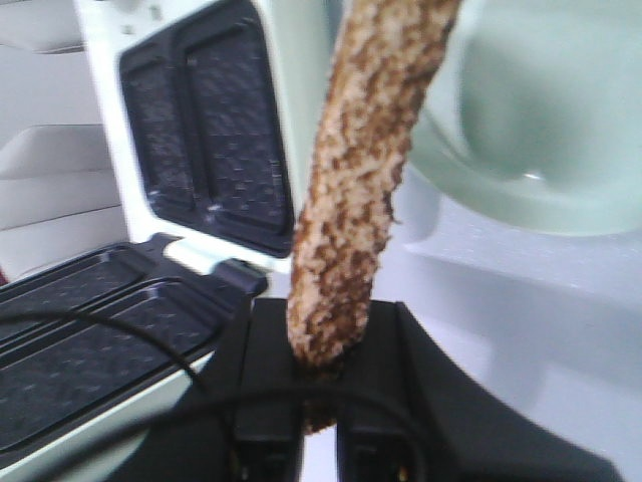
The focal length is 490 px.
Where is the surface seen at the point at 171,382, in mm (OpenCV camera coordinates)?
(-66, 71, 217)

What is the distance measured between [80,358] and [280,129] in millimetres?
155

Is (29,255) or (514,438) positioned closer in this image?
(514,438)

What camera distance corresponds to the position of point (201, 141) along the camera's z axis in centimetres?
32.2

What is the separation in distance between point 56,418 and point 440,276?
0.189 m

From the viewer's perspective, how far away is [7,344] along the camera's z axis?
282 millimetres

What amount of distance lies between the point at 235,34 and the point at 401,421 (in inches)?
8.67

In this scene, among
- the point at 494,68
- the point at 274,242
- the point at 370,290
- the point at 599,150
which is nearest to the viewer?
the point at 370,290

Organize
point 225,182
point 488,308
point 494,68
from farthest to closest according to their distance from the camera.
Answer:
1. point 225,182
2. point 488,308
3. point 494,68

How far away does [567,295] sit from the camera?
0.662ft

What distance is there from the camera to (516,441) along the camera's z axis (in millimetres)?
68

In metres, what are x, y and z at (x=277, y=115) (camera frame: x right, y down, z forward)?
(-0.021, -0.050, 0.238)

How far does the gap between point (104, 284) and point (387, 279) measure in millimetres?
199

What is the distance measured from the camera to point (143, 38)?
352mm

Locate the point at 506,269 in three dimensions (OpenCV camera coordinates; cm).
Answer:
(8.3, 2.3, 22.2)

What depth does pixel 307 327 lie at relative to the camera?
0.089 metres

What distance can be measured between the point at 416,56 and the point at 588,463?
2.37 inches

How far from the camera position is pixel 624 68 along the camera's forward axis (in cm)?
16.4

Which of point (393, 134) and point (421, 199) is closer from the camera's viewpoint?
point (393, 134)

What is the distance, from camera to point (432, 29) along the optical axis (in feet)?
0.239

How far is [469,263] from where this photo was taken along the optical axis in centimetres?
23.8

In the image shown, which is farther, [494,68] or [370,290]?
[494,68]

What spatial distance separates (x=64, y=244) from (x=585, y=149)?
4.966 ft
